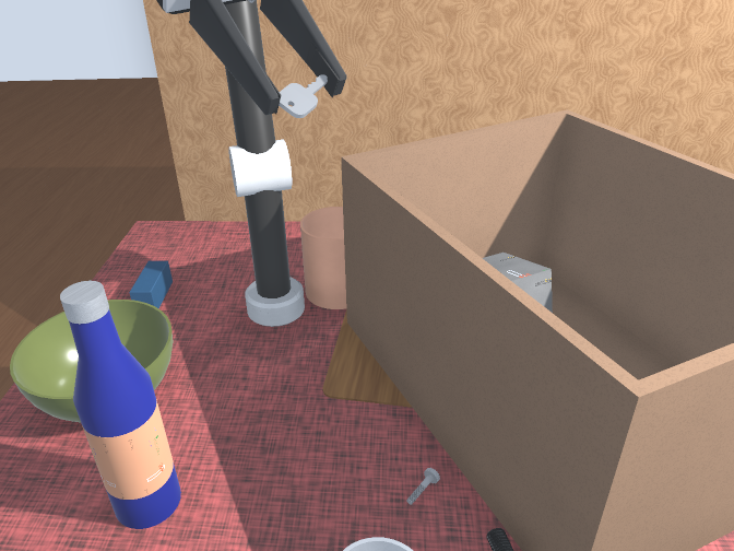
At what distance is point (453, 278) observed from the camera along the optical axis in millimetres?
498

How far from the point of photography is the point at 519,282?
0.693 metres

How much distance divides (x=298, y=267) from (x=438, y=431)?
36.9cm

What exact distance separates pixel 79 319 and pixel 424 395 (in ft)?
1.092

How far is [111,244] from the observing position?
2697mm

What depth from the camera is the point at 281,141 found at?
2.229 feet

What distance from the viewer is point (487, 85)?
1.125 meters

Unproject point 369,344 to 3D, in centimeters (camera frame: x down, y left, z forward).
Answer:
(8.1, -0.3, 71.5)

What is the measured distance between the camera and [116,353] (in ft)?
1.470

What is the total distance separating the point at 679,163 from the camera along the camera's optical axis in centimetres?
62.8

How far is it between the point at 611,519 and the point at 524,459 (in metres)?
0.074

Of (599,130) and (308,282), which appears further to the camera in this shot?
(308,282)

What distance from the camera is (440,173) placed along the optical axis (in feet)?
2.321

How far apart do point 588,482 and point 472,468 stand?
15.9 cm

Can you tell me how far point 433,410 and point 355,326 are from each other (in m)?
0.178

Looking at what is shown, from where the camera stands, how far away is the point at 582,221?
0.770 m

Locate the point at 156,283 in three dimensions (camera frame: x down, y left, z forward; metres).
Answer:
(0.011, 0.278, 0.793)

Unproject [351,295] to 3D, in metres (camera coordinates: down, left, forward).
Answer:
(0.024, 0.019, 0.731)

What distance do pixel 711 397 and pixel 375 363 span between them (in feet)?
1.233
